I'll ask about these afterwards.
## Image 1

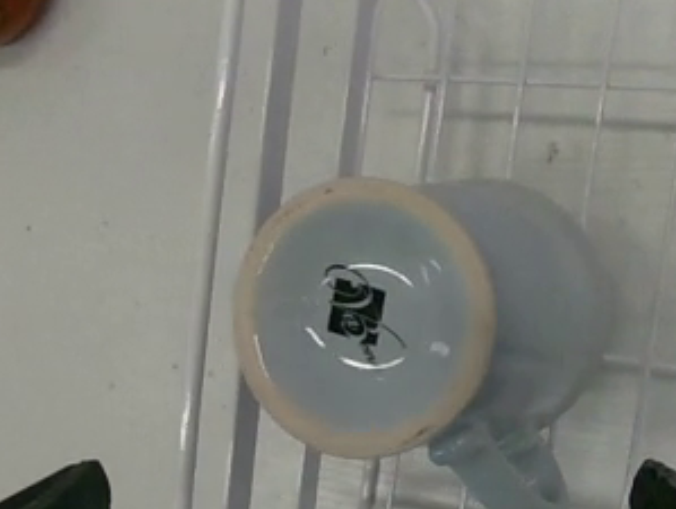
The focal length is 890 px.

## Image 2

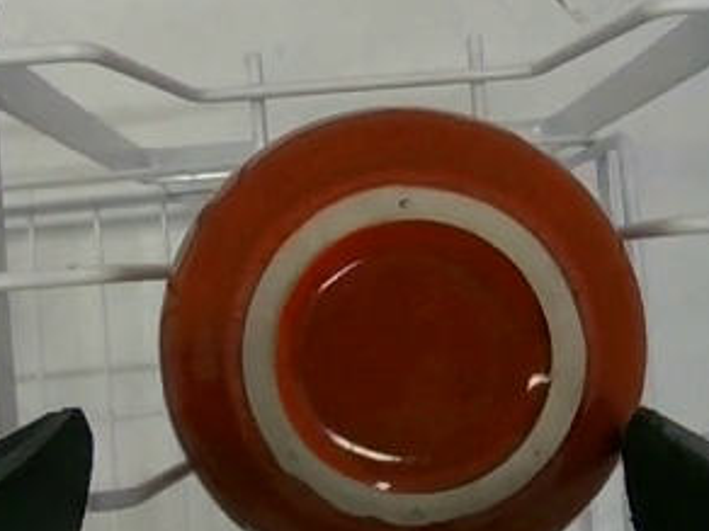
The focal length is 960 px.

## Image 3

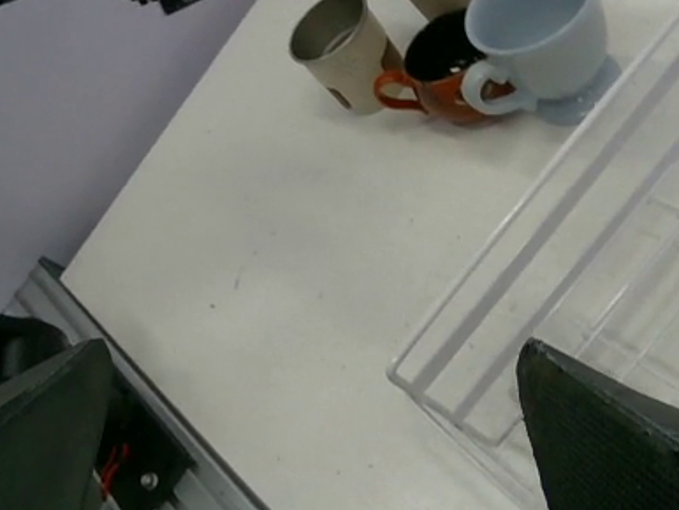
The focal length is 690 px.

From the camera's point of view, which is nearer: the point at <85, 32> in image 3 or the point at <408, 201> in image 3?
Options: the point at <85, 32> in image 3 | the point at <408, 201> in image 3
the point at <408, 201> in image 3
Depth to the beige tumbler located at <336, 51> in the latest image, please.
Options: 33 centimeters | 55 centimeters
55 centimeters
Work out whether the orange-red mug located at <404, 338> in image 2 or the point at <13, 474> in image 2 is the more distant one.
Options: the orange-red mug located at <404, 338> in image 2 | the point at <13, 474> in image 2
the orange-red mug located at <404, 338> in image 2
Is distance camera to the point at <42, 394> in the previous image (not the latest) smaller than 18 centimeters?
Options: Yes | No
No
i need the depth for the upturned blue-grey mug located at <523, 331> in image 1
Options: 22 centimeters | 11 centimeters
22 centimeters
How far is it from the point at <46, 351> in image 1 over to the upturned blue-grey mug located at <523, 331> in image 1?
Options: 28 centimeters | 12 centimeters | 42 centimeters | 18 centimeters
28 centimeters
